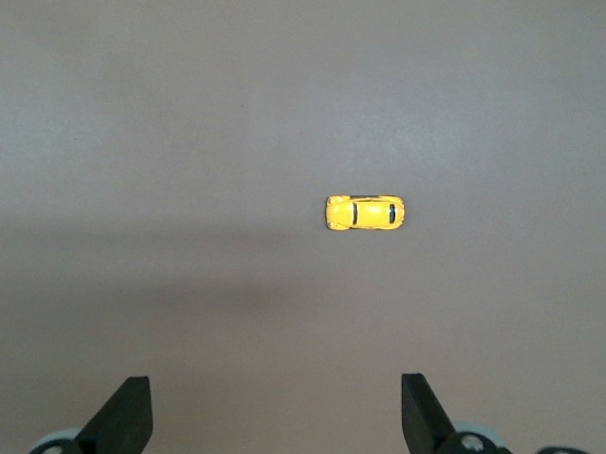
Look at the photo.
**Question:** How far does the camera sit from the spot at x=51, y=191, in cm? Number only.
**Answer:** 61.6

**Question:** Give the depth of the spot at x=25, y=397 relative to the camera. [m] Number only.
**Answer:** 0.653

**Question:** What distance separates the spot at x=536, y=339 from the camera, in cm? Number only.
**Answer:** 60.4

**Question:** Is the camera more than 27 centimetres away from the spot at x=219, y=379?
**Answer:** yes

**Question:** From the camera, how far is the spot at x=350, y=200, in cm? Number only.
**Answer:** 56.5

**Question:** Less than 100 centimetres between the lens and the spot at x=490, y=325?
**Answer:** yes

